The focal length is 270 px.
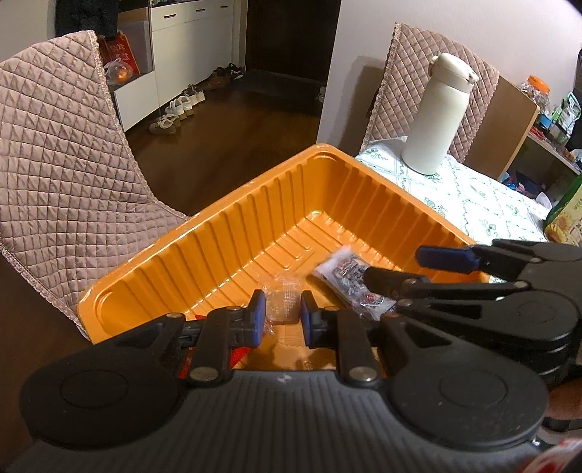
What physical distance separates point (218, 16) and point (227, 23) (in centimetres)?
18.7

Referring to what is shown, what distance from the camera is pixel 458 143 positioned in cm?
86.4

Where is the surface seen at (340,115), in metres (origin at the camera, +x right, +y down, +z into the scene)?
(0.273, -0.559, 1.222)

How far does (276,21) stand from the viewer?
83.64 inches

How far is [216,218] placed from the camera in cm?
19.9

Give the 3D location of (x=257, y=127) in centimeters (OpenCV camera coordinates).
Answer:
(-18.7, -72.7, 181.5)

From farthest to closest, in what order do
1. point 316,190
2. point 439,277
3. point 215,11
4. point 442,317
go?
1. point 215,11
2. point 316,190
3. point 439,277
4. point 442,317

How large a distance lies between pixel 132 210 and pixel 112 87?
128.5 centimetres

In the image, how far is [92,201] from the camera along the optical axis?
52.3 centimetres

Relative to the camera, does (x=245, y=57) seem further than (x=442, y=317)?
Yes

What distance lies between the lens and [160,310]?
0.19 metres

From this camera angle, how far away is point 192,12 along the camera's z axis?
1527 mm

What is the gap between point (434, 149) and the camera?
1.121ft

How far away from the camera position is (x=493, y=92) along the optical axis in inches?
26.81

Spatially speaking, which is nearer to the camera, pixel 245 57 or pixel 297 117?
pixel 297 117

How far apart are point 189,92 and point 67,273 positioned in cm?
193.1

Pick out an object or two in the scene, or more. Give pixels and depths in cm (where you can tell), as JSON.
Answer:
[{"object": "orange ribbed tray", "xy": [226, 226], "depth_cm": 20.9}, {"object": "green snack bag", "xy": [567, 215]}, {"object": "small clear snack packet", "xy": [282, 304]}]

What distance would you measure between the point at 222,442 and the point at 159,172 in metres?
1.61
